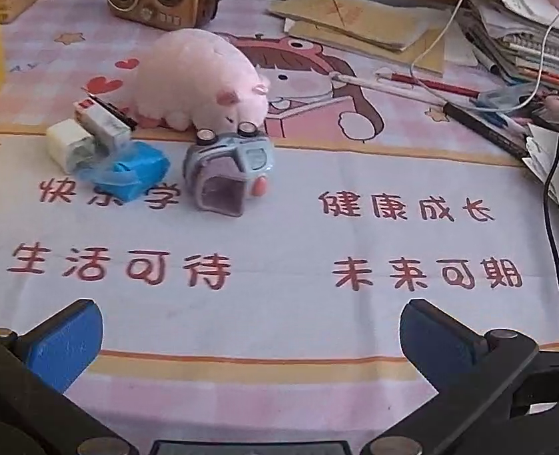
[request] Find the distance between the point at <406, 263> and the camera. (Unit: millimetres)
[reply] ~317 millimetres
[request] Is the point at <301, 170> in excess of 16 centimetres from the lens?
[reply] yes
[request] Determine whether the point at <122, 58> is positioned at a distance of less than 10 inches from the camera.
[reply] no
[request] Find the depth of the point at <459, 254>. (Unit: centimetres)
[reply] ~32.9 centimetres
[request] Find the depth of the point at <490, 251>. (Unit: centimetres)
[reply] ~33.3 centimetres
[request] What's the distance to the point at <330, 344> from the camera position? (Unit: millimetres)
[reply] ~266 millimetres
